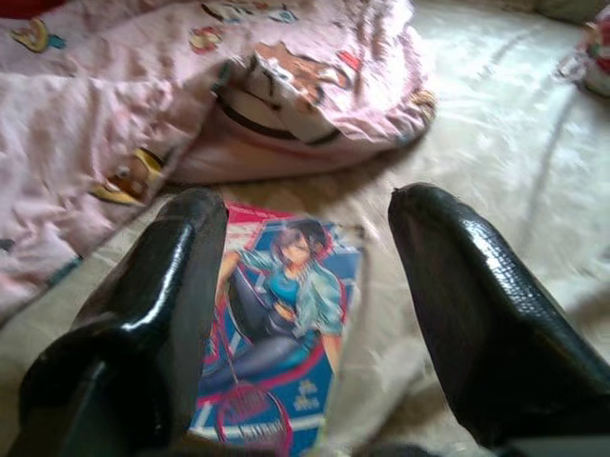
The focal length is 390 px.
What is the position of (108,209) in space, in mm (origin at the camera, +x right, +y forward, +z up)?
(-178, 353, 12)

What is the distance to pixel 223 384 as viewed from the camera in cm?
25.1

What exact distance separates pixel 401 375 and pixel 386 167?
0.27 m

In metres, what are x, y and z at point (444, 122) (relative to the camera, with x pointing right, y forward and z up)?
(0.217, 0.573, 0.151)

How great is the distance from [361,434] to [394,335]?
0.08m

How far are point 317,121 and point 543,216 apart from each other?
277 millimetres

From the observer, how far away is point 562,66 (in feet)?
2.54

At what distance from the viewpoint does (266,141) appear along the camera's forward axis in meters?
0.42

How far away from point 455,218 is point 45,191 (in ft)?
1.24

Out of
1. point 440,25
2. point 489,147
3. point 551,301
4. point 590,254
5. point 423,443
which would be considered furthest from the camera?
point 440,25

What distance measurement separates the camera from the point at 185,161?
0.40 meters

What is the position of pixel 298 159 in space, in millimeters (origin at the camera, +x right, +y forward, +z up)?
(-2, 425, 70)

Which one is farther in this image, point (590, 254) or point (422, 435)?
point (590, 254)

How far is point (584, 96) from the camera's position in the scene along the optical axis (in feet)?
2.27

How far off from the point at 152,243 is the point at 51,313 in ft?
0.92

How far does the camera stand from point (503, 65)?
2.559ft

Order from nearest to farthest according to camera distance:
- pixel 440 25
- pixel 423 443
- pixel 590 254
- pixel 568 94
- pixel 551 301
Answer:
1. pixel 551 301
2. pixel 423 443
3. pixel 590 254
4. pixel 568 94
5. pixel 440 25

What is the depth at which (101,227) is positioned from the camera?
343 millimetres

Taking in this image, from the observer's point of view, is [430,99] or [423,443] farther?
[430,99]

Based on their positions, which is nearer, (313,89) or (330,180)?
(330,180)

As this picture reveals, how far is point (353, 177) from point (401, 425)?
0.27 m

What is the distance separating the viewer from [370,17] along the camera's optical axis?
2.751ft

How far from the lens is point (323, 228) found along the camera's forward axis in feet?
1.21
